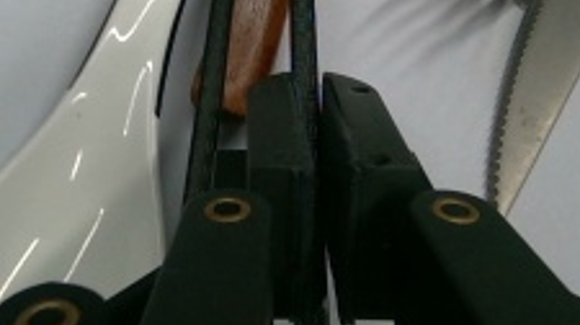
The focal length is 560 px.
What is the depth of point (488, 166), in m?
0.132
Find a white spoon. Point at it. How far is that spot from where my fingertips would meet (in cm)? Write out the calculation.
Where the fingertips would meet: pixel (305, 122), depth ≈ 11.4 cm
White spoon: pixel (99, 112), depth ≈ 9.7 cm
Forward = object depth - fingertip depth = 9.7 - 11.4 = -1.7 cm
Right of the fingertips ≈ -3.7 cm
Down from the fingertips ≈ -0.3 cm
Straight-line distance = √(forward² + right² + down²) = √((-1.7)² + (-3.7)² + (-0.3)²) = 4.1 cm
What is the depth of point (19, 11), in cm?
13.1
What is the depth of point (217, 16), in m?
0.113
